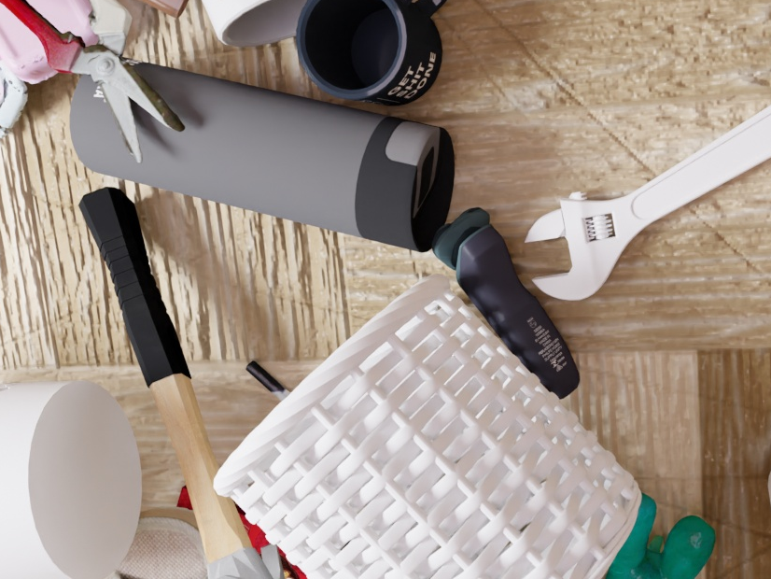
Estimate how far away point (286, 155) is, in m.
0.534
